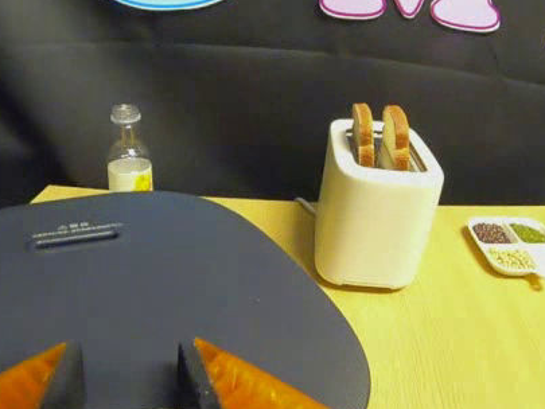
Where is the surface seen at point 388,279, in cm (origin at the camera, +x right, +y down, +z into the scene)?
(14.2, 10.0, 50.1)

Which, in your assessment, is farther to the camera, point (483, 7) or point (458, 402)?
point (483, 7)

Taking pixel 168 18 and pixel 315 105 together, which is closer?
pixel 168 18

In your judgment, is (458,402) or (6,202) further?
(6,202)

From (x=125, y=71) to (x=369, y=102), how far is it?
42.9cm

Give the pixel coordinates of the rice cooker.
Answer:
(111, 304)

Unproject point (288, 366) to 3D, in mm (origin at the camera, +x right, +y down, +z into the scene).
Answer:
(10, 73, 165)

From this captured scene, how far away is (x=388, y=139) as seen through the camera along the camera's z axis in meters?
0.504

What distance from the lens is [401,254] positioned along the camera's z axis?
485mm

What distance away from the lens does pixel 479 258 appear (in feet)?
1.901

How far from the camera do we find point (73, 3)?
24.14 inches

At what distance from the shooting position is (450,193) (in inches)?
32.89

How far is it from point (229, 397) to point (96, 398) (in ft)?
0.161

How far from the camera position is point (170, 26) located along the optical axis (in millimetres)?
651

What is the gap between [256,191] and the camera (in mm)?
811

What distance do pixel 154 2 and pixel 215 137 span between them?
11.34 inches

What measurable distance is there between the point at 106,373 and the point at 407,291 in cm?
43.9

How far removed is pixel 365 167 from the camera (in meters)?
0.466
